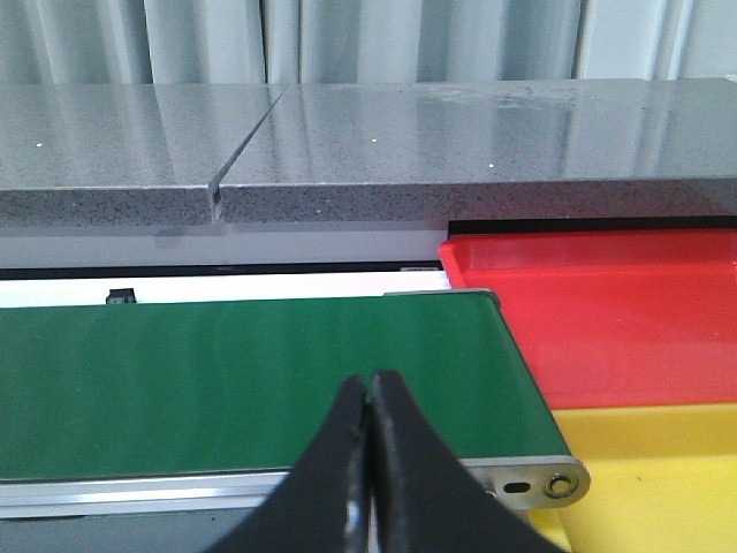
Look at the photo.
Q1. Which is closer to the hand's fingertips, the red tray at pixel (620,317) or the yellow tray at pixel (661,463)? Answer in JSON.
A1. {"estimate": "yellow tray"}

